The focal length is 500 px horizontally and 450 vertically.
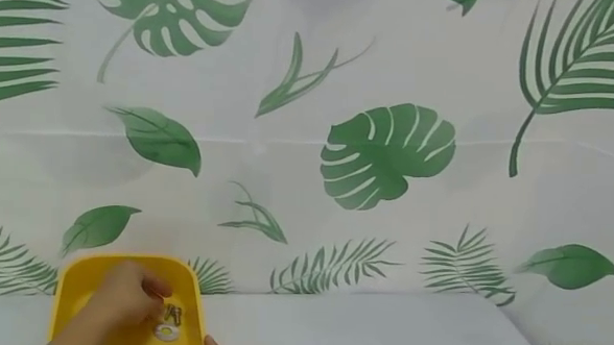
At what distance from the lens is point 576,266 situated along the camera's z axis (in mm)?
676

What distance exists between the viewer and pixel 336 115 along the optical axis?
538 millimetres

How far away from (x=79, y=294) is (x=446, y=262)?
19.10 inches

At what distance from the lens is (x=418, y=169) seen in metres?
0.610

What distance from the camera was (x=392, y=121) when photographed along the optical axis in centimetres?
56.1

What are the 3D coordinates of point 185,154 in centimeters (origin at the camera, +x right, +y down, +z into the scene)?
(-12.5, -2.2, 51.8)

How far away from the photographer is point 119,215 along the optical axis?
555mm

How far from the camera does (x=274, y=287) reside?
0.682 metres

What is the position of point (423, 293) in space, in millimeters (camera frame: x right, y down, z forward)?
(156, 189, 763)

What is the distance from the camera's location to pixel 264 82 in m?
0.497

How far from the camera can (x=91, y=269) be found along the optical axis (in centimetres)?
52.2

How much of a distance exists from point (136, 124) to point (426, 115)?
0.293 m

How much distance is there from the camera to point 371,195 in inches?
24.48

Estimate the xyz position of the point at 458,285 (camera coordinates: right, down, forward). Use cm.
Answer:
(20.0, 17.7, 77.1)

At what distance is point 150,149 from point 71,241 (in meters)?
0.176
